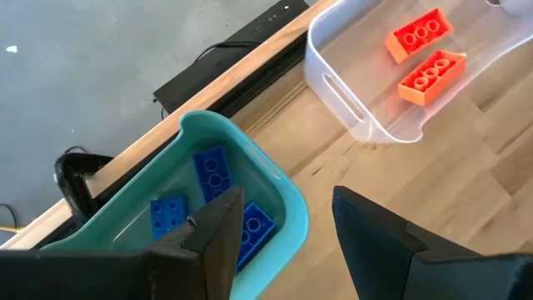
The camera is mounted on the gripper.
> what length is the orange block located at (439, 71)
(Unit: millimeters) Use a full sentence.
The longest measurement of the orange block located at (439, 71) is around 71 mm.
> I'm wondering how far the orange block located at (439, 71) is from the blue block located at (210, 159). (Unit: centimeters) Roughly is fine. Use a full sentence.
The straight-line distance between the blue block located at (210, 159) and the orange block located at (439, 71) is 26 cm.
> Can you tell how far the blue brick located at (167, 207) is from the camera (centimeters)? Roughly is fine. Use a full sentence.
The blue brick located at (167, 207) is at a depth of 27 cm.
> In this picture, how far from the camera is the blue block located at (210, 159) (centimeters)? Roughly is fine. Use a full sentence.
Seen from the camera, the blue block located at (210, 159) lies at a depth of 28 cm.
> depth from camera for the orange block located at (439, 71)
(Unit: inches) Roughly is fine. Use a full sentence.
The distance between the lens and the orange block located at (439, 71) is 11 in.
